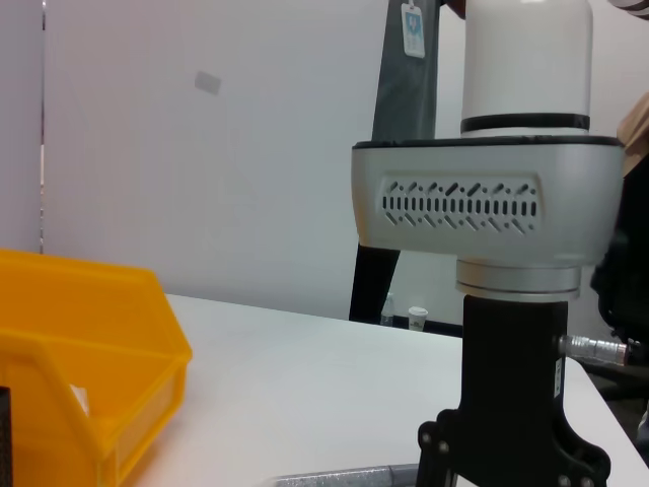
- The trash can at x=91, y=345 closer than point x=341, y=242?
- Yes.
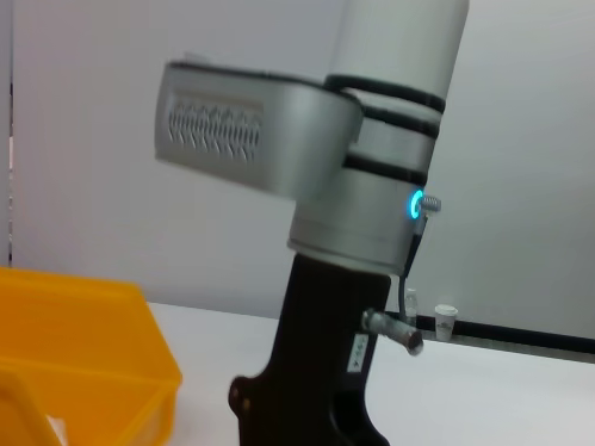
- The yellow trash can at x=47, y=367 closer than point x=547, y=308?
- Yes.
